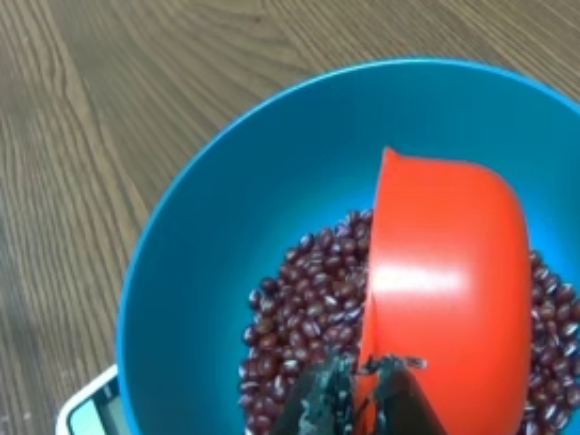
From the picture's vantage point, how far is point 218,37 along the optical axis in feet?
1.46

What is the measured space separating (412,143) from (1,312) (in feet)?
0.76

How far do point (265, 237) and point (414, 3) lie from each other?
0.21 m

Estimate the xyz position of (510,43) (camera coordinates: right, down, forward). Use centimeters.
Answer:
(12.5, -9.8, 37.3)

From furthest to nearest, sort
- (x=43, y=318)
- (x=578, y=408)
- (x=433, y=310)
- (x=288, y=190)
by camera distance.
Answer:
(x=43, y=318) → (x=288, y=190) → (x=578, y=408) → (x=433, y=310)

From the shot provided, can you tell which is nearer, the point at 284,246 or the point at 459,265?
the point at 459,265

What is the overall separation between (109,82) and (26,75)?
67mm

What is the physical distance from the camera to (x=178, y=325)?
0.25 m

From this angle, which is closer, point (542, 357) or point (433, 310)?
point (433, 310)

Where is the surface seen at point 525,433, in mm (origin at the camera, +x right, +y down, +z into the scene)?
(76, 69, 221)

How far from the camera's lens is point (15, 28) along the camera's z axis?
1.674 feet

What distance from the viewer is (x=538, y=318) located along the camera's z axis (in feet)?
0.79

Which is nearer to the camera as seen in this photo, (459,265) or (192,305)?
(459,265)

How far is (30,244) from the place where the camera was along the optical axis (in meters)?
0.39

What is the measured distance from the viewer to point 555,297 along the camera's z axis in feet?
0.80

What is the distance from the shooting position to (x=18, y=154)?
436 mm

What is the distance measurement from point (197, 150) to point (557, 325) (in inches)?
8.98

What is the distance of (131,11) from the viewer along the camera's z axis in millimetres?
485

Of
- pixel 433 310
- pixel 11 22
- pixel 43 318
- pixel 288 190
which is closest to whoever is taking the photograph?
pixel 433 310

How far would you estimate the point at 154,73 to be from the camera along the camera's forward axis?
44.2cm

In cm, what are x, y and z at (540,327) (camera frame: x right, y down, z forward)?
(8.8, 3.9, 23.8)

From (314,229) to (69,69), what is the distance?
0.26 m

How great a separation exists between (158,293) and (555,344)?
0.14m
